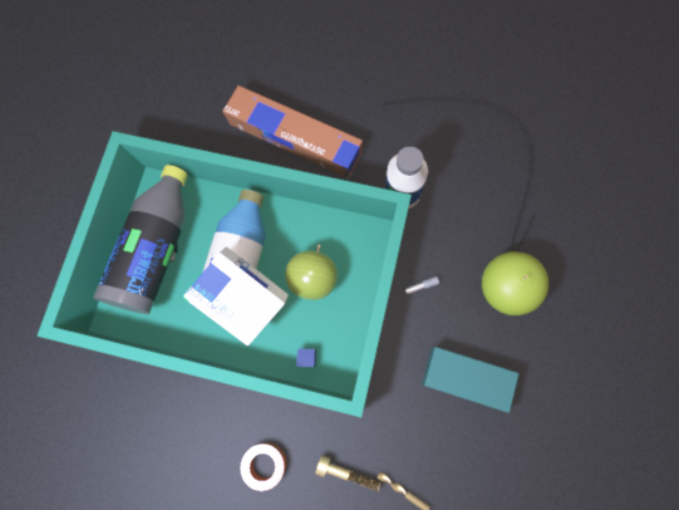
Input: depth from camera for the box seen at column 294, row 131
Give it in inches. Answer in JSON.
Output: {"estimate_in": 24.8}
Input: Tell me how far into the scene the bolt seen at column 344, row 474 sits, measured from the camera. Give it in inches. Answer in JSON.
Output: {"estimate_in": 21.6}
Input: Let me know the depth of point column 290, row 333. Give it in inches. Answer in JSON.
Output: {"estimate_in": 23.8}
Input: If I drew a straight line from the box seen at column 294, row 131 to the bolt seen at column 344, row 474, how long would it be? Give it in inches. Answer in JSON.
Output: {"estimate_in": 17.0}
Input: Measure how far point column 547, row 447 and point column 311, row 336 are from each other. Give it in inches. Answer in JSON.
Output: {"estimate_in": 12.5}
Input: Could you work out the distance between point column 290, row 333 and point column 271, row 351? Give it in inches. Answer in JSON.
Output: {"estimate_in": 1.3}
